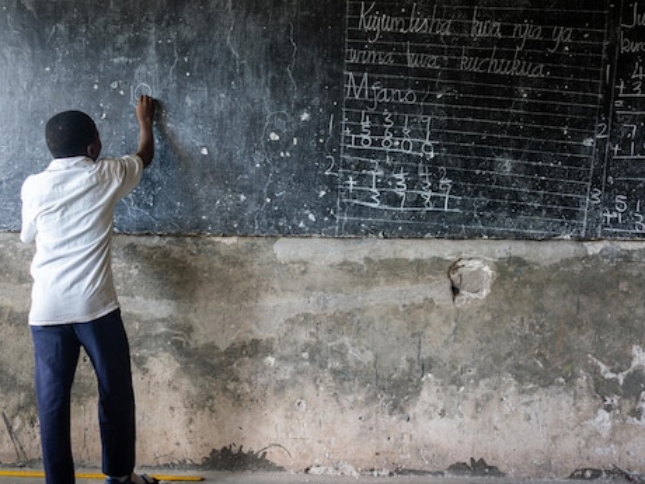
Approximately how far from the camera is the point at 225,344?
2.99 meters

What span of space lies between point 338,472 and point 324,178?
4.51 feet

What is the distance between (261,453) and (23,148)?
5.91ft

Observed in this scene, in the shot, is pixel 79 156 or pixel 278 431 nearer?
pixel 79 156

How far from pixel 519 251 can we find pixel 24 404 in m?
2.43

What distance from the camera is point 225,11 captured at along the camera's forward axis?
290 cm

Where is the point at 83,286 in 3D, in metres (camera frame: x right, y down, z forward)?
(-0.94, 0.18, 2.48)

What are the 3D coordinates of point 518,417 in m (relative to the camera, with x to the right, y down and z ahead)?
(0.92, 0.82, 3.01)

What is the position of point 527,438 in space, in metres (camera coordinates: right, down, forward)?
(0.96, 0.92, 3.01)

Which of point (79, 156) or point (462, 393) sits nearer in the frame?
point (79, 156)

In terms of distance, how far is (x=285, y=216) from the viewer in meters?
2.95

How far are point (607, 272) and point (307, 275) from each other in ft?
4.58

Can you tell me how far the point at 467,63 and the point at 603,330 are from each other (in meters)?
1.39

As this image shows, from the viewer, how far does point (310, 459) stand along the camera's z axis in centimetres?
300

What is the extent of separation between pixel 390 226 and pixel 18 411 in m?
1.96

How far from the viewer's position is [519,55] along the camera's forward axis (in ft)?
9.54

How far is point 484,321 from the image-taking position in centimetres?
300

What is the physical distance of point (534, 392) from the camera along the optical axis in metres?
3.00

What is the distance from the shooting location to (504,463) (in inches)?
118

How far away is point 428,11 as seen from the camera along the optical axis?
290 cm
